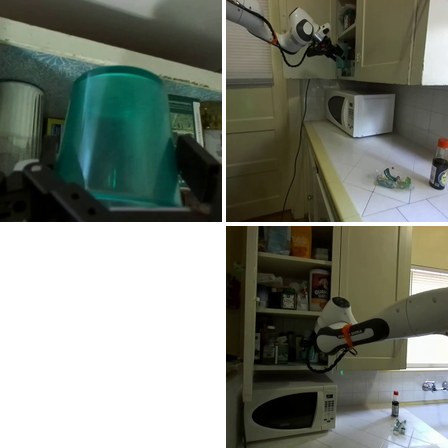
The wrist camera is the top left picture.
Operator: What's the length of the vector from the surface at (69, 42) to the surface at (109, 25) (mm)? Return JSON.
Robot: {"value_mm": 138}
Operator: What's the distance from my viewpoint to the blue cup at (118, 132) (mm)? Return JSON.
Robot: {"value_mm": 153}
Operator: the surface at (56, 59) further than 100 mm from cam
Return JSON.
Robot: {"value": true}
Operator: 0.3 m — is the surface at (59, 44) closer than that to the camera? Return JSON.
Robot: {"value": true}
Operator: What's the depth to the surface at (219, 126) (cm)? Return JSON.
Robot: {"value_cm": 36.8}
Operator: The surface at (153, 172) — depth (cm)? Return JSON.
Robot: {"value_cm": 14.7}
